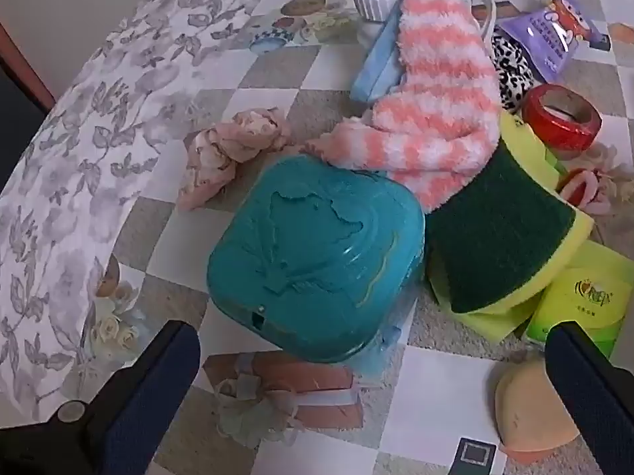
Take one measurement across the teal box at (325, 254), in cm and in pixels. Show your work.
Real size ~ 7.9 cm
Edges: (272, 342), (374, 174)
Size in the image = sqrt((374 - 272)**2 + (342 - 174)**2) = 197 px
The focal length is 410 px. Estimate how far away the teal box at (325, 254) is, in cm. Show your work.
Depth = focal length * real size / size in the image = 410 * 7.9 / 197 = 16.4 cm
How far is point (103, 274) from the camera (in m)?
0.28
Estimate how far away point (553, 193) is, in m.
0.17
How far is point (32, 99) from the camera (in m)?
1.04
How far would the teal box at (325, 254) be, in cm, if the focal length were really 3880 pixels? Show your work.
Depth = focal length * real size / size in the image = 3880 * 7.9 / 197 = 155.6 cm
